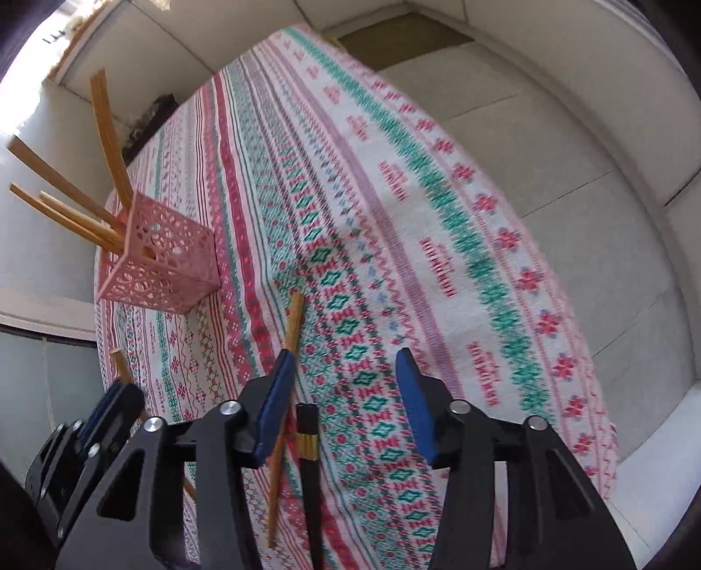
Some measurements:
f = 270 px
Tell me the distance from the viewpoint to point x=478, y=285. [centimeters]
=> 15.1 centimeters.
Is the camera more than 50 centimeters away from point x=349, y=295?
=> Nope.
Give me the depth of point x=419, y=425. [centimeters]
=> 7.9 centimeters.
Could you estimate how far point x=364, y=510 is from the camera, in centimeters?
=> 14.5 centimeters.
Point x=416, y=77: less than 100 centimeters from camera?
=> Yep.
